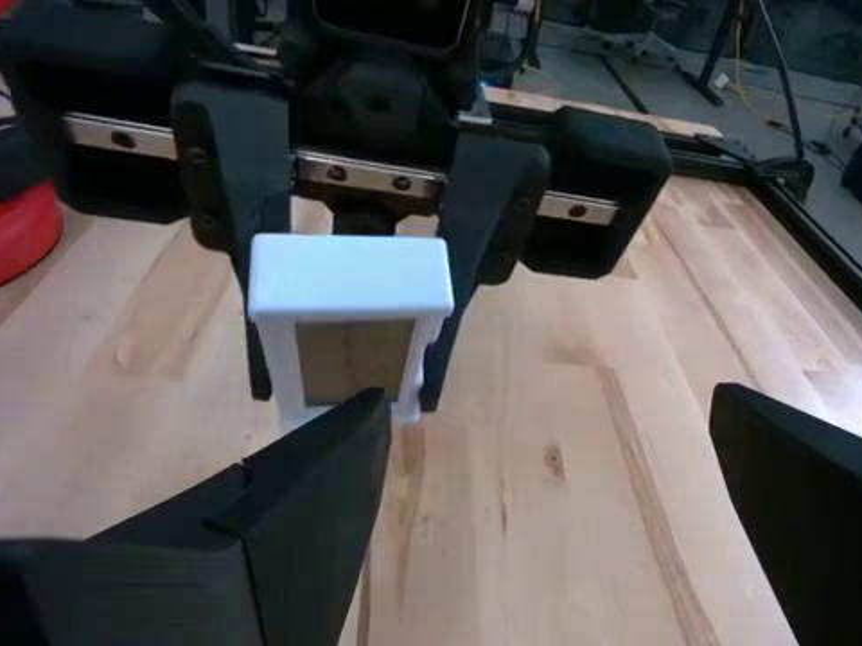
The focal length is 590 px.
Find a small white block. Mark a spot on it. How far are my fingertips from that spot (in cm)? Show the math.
Where the fingertips would meet: at (569, 420), depth ≈ 10.9 cm
Small white block: at (352, 293), depth ≈ 9.9 cm
Ahead = object depth - fingertip depth = 9.9 - 10.9 = -1.0 cm
Right of the fingertips ≈ -3.7 cm
Down from the fingertips ≈ -2.3 cm
Total distance = √(ahead² + right² + down²) = √((-1.0)² + (-3.7)² + (-2.3)²) = 4.5 cm
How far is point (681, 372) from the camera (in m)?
0.348
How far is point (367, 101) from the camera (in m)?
0.171
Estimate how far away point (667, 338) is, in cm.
37.3
